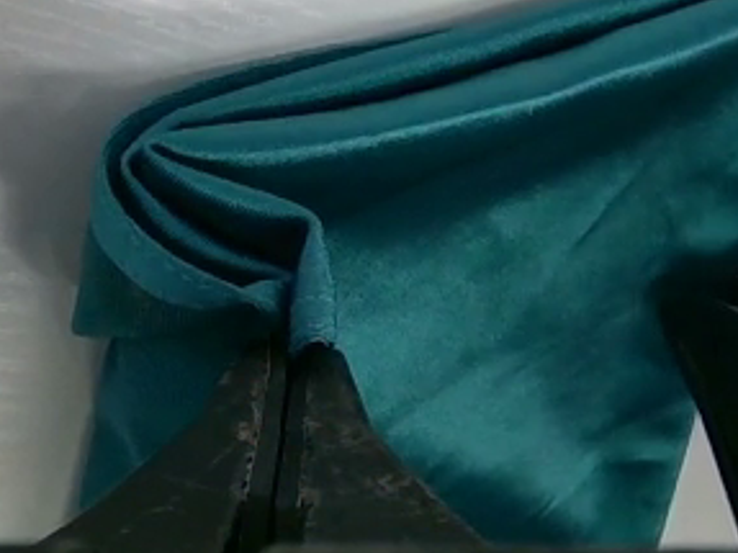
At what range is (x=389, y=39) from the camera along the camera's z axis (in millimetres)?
184

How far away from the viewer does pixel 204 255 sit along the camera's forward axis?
0.543 feet

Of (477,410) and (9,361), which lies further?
(477,410)

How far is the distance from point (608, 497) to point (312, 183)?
0.201 meters

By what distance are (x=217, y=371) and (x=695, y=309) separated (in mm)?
155

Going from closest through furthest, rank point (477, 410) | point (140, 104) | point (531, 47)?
1. point (140, 104)
2. point (531, 47)
3. point (477, 410)

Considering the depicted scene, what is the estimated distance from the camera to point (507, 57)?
198 mm

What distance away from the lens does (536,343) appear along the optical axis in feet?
0.874

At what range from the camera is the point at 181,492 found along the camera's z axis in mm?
89

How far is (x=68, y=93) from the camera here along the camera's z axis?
0.153 m

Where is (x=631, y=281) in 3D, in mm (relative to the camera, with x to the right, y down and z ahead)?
(71, 1, 277)

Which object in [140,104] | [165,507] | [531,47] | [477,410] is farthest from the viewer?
[477,410]

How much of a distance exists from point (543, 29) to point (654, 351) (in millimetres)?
138

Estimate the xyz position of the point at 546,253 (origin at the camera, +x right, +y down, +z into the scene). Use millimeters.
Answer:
(43, -6, 246)

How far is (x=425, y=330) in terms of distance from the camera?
0.769ft

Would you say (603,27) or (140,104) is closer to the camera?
(140,104)

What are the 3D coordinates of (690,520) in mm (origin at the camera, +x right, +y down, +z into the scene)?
(127, 96, 403)

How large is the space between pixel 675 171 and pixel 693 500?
0.182 meters

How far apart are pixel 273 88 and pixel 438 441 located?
0.124 metres

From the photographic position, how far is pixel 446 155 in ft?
0.655

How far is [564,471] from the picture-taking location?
1.035 ft

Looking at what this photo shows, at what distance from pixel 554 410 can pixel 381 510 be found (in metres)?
0.215

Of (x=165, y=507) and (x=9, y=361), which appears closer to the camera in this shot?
(x=165, y=507)
